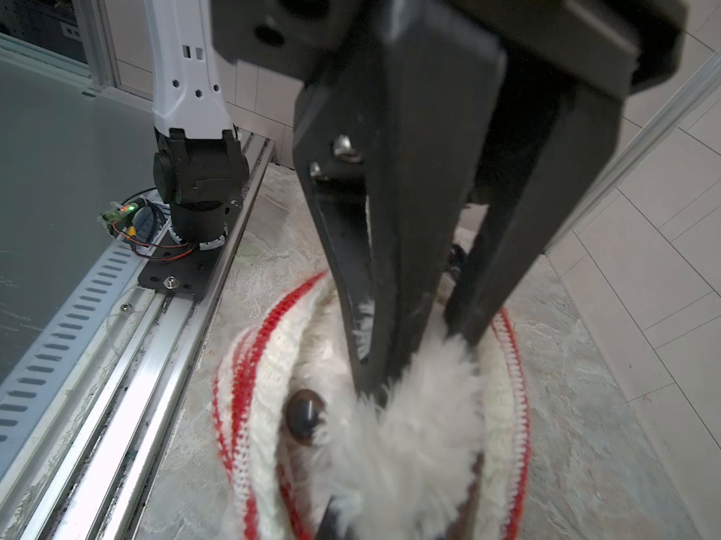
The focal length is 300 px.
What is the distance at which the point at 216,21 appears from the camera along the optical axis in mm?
66

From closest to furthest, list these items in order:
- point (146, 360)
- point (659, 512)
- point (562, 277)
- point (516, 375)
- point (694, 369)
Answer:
point (516, 375)
point (146, 360)
point (659, 512)
point (694, 369)
point (562, 277)

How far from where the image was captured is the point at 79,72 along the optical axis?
0.587m

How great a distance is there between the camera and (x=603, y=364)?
57.5 centimetres

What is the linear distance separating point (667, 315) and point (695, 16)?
48.1 cm

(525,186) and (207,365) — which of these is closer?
(525,186)

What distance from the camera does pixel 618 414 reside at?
0.499m

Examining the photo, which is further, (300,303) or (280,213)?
(280,213)

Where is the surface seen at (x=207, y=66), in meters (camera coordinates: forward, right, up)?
(0.296, -0.139, 0.173)

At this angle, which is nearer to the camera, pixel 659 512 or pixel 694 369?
pixel 659 512

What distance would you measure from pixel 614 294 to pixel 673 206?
0.602ft

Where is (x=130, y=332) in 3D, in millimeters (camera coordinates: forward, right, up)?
(329, -244, -63)

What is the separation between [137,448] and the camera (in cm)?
27.3

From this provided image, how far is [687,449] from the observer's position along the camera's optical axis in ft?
1.493

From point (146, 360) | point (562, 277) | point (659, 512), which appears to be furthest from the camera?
point (562, 277)

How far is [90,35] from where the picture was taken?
0.542m

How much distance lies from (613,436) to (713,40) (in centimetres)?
67.1

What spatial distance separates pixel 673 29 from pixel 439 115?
0.064m

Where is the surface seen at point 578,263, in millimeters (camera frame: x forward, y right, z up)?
(726, 535, 14)

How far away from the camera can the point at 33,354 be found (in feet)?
0.955

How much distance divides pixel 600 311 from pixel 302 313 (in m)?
0.778

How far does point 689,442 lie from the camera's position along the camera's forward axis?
455 mm

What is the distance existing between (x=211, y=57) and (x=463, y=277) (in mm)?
330
